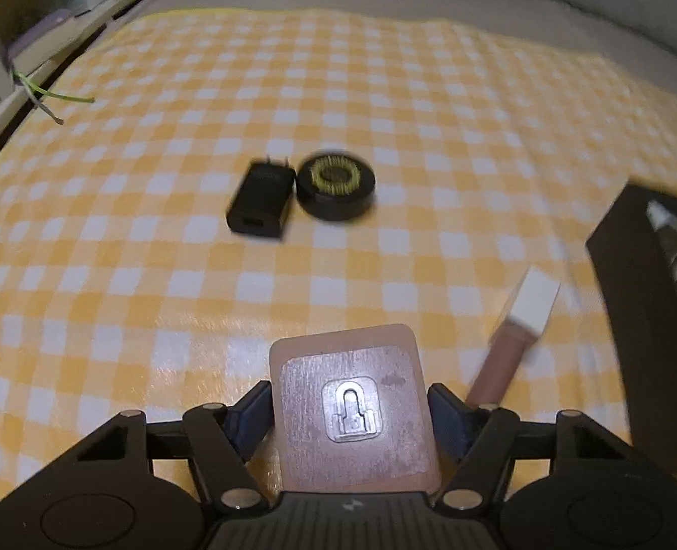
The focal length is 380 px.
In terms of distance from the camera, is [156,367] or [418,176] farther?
[418,176]

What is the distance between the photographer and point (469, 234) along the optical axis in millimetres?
230

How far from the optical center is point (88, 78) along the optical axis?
0.312 metres

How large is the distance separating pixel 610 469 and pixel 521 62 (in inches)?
18.61

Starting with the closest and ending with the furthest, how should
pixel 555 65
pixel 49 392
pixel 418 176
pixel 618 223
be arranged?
pixel 49 392, pixel 618 223, pixel 418 176, pixel 555 65

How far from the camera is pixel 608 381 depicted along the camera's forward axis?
0.574 feet

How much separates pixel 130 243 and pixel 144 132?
0.386 feet

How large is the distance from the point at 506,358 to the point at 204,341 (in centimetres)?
14.7

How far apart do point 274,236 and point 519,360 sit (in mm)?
148

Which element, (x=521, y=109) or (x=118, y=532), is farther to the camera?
(x=521, y=109)

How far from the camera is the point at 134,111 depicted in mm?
278

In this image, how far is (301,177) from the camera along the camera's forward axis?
0.724 ft

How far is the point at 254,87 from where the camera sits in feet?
0.992

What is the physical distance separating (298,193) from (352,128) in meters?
0.091

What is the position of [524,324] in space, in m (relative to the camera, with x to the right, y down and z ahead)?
(0.090, 0.023, 0.164)

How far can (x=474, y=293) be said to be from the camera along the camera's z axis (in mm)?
206

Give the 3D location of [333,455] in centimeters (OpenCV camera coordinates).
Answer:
(-0.2, 5.8, 11.0)

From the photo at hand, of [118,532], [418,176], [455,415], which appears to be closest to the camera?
[118,532]

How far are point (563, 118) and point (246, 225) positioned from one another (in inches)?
13.04

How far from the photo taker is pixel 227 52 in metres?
0.341

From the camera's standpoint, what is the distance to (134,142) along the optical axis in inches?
10.02

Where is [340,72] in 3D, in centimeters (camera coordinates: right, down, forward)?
(0.1, -19.8, 32.8)

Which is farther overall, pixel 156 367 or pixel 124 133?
pixel 124 133
